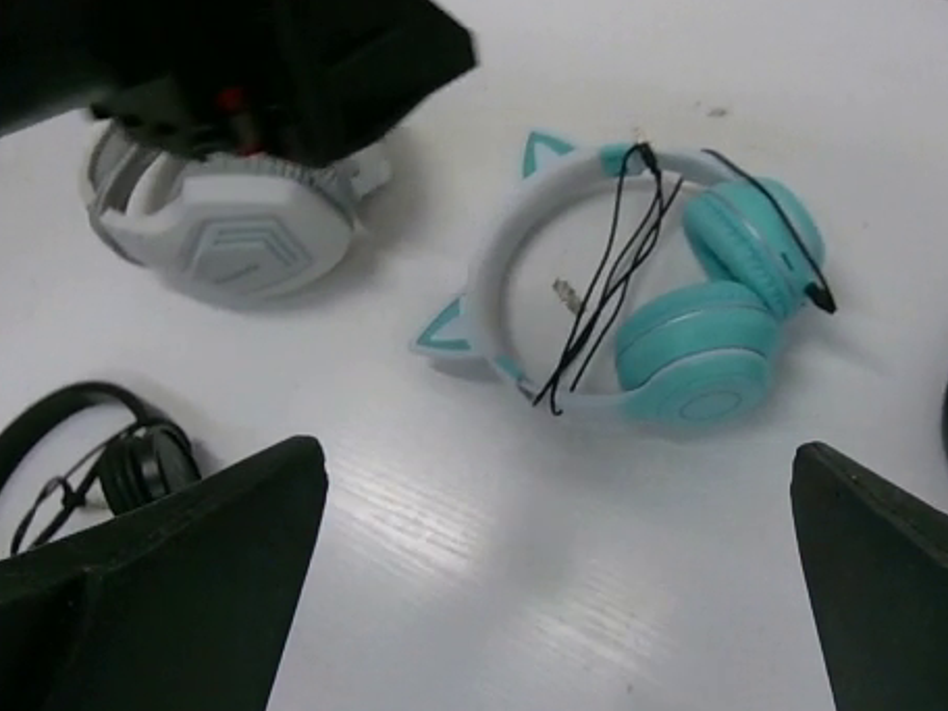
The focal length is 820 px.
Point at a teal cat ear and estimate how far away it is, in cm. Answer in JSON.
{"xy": [547, 146], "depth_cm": 53.8}
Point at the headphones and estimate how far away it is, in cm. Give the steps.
Location: (231, 229)
Endpoints: (88, 207), (356, 229)
Apparent size = √((356 − 88)² + (229 − 207)²) = 269 px
Real size ≈ 16.6 cm
Depth = focal length × real size / apparent size = 820 × 16.6 / 269 = 50.6 cm
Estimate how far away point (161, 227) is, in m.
0.481
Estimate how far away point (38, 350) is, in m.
0.555
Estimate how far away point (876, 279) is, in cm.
48.4
